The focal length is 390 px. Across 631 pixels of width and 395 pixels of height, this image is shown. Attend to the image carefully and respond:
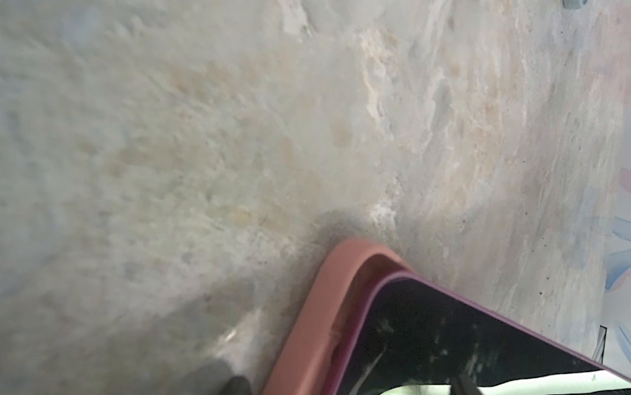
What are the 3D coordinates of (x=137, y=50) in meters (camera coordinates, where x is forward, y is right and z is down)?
(0.072, -0.031, -0.025)

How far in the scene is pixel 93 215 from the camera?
0.07m

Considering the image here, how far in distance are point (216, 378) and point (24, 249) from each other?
0.162 ft

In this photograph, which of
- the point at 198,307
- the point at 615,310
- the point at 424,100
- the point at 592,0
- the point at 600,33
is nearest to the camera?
the point at 198,307

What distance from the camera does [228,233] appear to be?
0.09 metres

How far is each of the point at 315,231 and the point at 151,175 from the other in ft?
0.15

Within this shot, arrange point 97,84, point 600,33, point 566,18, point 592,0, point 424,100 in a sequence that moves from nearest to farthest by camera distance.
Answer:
point 97,84, point 424,100, point 566,18, point 592,0, point 600,33

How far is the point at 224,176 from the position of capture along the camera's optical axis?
0.290 ft

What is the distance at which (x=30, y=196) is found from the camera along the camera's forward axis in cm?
6.6

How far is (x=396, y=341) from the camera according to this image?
0.11 m

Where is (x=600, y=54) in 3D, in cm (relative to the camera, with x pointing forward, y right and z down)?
(32.9, 26.0, -12.2)

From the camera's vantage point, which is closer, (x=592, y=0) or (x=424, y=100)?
(x=424, y=100)

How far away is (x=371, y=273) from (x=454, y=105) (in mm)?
80

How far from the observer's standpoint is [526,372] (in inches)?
5.20

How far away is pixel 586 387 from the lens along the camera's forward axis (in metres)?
0.14

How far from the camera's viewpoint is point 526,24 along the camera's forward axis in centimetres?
19.7

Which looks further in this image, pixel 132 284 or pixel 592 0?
pixel 592 0

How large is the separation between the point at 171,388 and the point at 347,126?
0.240 ft

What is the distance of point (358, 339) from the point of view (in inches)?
4.30

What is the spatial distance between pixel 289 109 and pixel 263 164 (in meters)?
0.01

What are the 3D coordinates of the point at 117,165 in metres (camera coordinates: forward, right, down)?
(0.073, -0.035, -0.006)

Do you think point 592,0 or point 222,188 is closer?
point 222,188
